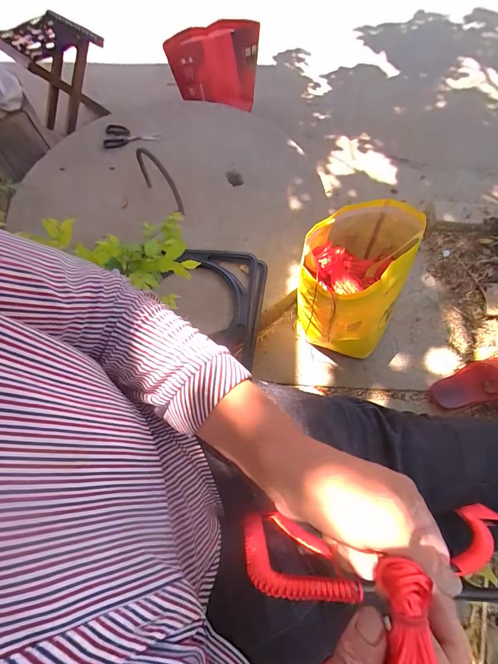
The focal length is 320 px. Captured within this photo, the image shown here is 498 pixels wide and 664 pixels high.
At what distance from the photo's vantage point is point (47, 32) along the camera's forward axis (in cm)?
117.5

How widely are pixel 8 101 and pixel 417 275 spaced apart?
53.19 inches

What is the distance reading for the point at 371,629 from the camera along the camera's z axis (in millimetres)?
190

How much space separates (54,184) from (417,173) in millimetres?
1189

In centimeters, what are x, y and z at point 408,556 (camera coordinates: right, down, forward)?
(8.9, 12.5, 17.8)

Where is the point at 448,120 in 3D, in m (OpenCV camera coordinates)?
(0.764, -0.813, 1.223)

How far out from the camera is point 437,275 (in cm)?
86.0

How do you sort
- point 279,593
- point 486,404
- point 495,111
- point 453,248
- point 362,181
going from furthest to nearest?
point 495,111, point 362,181, point 453,248, point 486,404, point 279,593

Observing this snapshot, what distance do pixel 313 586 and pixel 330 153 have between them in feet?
4.026

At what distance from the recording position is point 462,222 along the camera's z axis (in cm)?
88.4

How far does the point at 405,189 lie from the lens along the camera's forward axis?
3.441ft

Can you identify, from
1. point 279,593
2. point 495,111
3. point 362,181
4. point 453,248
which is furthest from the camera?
point 495,111

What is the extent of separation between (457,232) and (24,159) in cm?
133.8

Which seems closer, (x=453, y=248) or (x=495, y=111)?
(x=453, y=248)

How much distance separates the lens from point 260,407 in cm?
23.4

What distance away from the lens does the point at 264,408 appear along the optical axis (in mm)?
233

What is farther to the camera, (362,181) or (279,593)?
(362,181)

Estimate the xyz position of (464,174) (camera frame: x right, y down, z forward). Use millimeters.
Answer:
(703, -514, 1038)

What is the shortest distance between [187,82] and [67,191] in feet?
2.340

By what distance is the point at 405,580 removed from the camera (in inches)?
6.63

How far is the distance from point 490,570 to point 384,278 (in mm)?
544

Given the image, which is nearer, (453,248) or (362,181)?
(453,248)

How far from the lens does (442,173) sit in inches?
40.70
